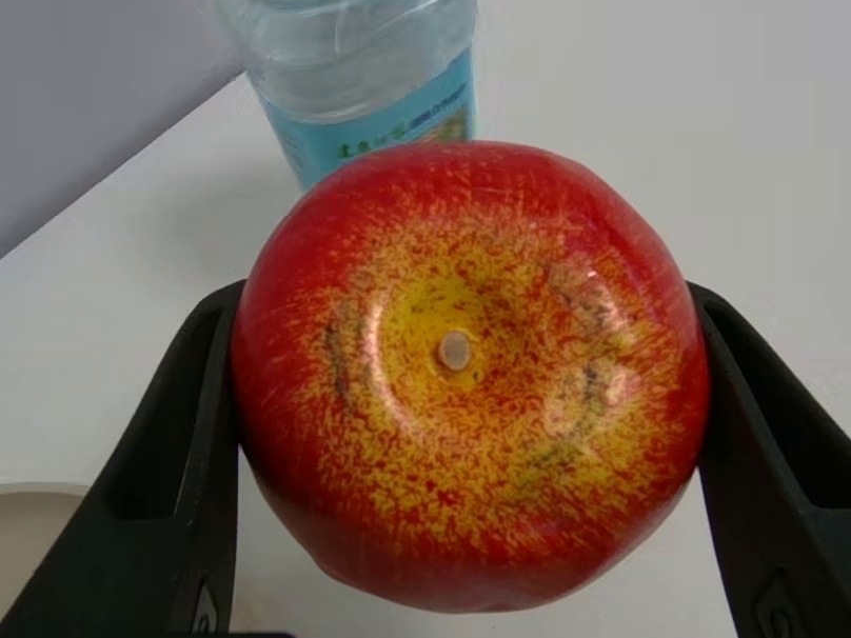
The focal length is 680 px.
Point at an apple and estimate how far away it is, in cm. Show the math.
Location: (472, 363)
Edges: (234, 386), (707, 367)
Size in pixels = √((707 - 234)² + (386 - 367)²) = 473 px
True size ≈ 6.4 cm
Depth = focal length · true size / size in pixels = 680 · 6.4 / 473 = 9.2 cm
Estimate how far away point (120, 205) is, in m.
0.309
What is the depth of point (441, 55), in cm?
16.5
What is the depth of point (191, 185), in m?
0.309
